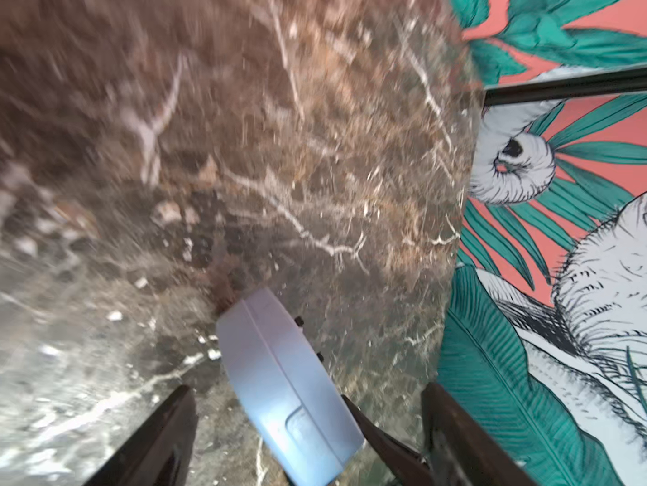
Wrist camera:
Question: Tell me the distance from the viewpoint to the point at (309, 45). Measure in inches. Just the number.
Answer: 9.6

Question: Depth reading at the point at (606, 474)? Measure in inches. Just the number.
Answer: 22.3

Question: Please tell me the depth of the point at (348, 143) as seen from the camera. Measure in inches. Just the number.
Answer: 12.0

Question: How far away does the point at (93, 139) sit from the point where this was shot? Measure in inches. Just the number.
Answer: 5.5

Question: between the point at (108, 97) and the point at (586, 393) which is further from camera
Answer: point at (586, 393)

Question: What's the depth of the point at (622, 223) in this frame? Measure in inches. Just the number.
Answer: 23.0

